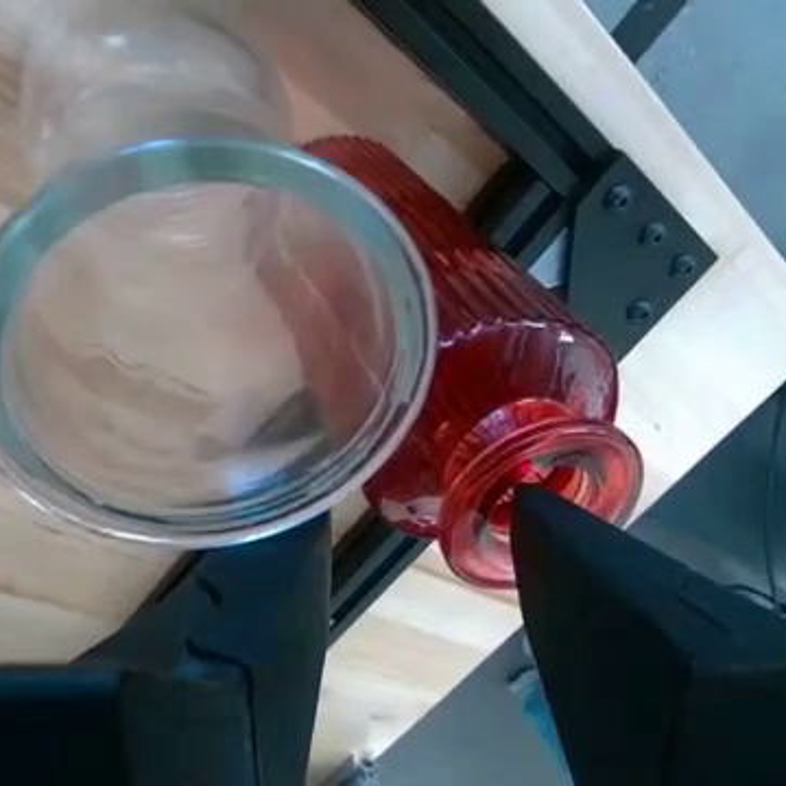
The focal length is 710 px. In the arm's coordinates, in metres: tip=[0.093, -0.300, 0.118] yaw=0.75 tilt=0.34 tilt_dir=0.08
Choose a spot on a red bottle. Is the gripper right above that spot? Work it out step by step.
Red bottle: at (514, 426)
Spot straight below the gripper: (406, 470)
Offset right in the image ≈ 0.017 m
Offset up in the image ≈ 0.008 m
Image right, in the arm's axes = (cos(yaw), sin(yaw)) = (cos(0.75), sin(0.75)) = (0.732, 0.682)
Image up, in the arm's axes = (-sin(yaw), cos(yaw)) = (-0.682, 0.732)
Move = offset right × image right + offset up × image up = 0.017 × (0.732, 0.682) + 0.008 × (-0.682, 0.732) = (0.007, 0.017) m
Goal = tip + move = (0.093, -0.300) + (0.007, 0.017) = (0.100, -0.283) m
Distance to move = √(0.007² + 0.017²) = 0.018 m
Lined up (within 0.02 m)? 0.018 < 0.02, so yes
